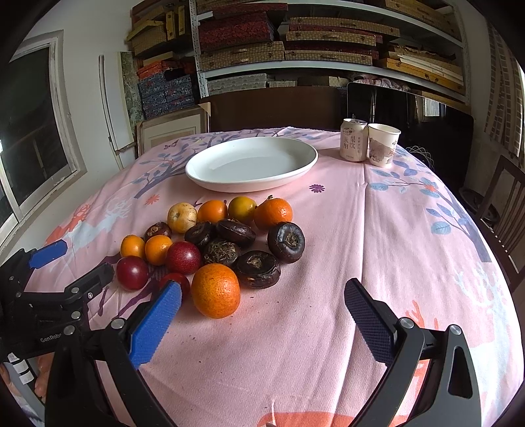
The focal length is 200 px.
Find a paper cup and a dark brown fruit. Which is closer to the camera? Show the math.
Paper cup: at (383, 137), depth ≈ 32.4 cm
Dark brown fruit: at (258, 269), depth ≈ 18.2 cm
Compare the depths: 18.2 < 32.4
Closer to the camera: dark brown fruit
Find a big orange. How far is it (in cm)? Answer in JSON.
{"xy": [216, 291], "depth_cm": 14.4}
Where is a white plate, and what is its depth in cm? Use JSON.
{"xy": [258, 163], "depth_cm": 41.0}
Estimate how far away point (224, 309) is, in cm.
14.5
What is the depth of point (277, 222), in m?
0.223
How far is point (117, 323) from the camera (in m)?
0.061
